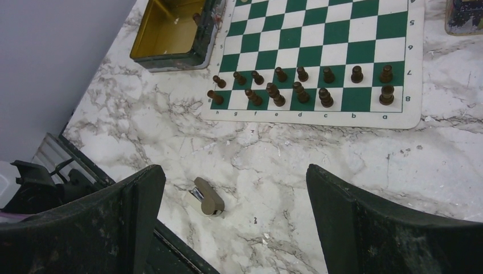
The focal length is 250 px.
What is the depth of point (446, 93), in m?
0.30
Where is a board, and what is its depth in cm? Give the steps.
Location: (314, 34)
Opposite edges: (212, 59), (421, 64)
Span in the image = sqrt((421 - 212)^2 + (64 - 59)^2) = 209 px
Real span ≈ 33.8 cm
Depth = focal length * real span / span in the image = 250 * 33.8 / 209 = 40.4 cm
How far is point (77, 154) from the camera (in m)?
0.60
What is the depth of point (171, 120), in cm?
48.8
